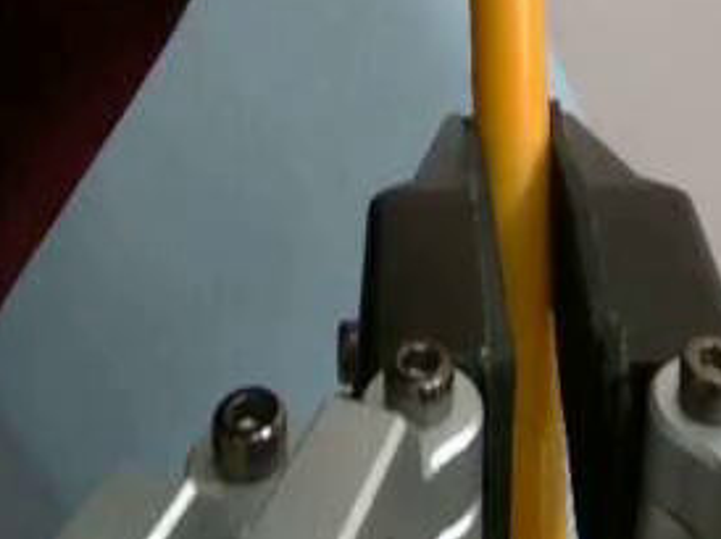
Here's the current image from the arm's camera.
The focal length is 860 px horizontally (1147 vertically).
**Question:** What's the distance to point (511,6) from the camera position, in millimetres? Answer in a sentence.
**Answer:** Point (511,6) sits 122 mm from the camera.

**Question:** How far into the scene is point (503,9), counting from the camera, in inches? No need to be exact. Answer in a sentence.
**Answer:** The estimated depth of point (503,9) from the camera is 5 in.

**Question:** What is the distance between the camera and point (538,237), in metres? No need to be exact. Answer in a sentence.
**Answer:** The camera sees point (538,237) at a depth of 0.12 m.

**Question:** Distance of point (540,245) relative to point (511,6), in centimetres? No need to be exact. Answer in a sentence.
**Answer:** A straight line from point (511,6) to point (540,245) would be 3 cm long.

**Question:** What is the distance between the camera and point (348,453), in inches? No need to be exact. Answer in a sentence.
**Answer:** The depth of point (348,453) is 3 in.

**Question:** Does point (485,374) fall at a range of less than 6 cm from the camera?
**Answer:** No

